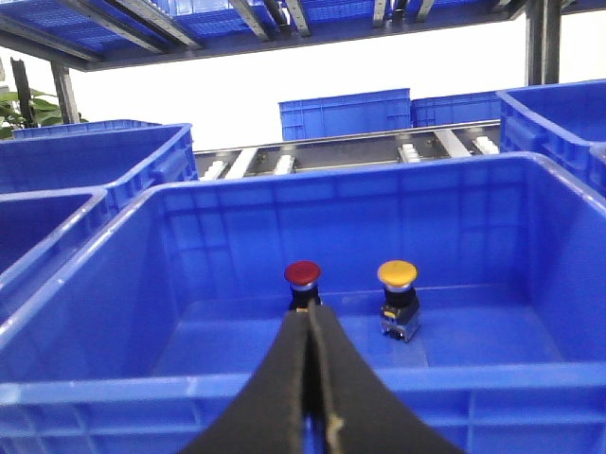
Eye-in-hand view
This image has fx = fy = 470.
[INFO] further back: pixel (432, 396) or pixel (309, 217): pixel (309, 217)
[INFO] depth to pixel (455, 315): 20.3 inches
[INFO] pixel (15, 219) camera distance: 22.3 inches
